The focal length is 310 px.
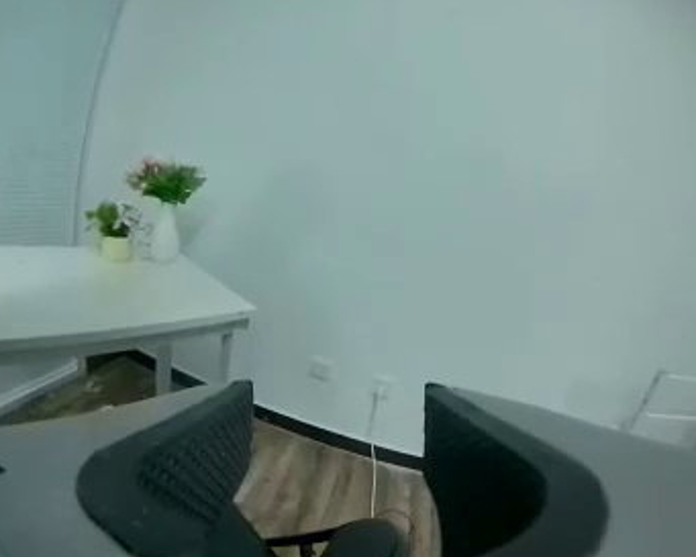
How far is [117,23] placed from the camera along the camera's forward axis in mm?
829

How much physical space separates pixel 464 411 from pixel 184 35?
173.9 centimetres

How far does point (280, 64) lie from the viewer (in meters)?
1.038

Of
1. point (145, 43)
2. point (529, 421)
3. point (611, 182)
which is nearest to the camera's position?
point (529, 421)

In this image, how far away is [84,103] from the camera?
2.886 ft

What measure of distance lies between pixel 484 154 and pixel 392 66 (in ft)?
1.538

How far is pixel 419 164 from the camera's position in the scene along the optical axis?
1.028 meters

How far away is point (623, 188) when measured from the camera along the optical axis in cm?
89.2

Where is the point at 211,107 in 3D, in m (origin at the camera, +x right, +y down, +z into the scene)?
(-0.596, -0.729, 1.131)

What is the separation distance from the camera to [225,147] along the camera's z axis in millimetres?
1157

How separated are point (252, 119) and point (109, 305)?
89.8cm

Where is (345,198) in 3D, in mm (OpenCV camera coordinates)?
(-7, -292, 1107)

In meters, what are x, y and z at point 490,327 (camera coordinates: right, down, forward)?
(0.529, 0.191, 1.100)

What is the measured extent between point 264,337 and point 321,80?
1.076 m

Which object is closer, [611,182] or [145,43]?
[611,182]

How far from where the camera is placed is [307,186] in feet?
3.695

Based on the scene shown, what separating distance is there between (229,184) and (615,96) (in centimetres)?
157.8

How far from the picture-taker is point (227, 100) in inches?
43.80

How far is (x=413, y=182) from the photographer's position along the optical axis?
1046mm

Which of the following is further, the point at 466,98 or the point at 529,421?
the point at 466,98

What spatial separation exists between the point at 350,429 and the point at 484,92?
1.450 meters

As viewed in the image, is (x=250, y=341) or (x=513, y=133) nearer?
(x=513, y=133)

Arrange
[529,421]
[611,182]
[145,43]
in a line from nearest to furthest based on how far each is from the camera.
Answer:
[529,421]
[611,182]
[145,43]
